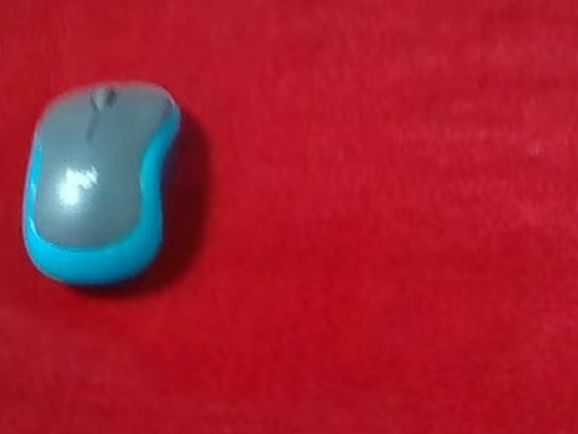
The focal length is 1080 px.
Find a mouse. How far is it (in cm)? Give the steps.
Pixel: (101, 141)
Edge pixels: (82, 284), (113, 83)
Size in pixels = sqrt((113 - 82)^2 + (284 - 83)^2) = 203 px
True size: about 8.6 cm
Depth = focal length * true size / size in pixels = 1080 * 8.6 / 203 = 45.8 cm
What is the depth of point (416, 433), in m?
0.389
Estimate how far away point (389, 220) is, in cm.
43.3
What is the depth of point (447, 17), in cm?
48.0
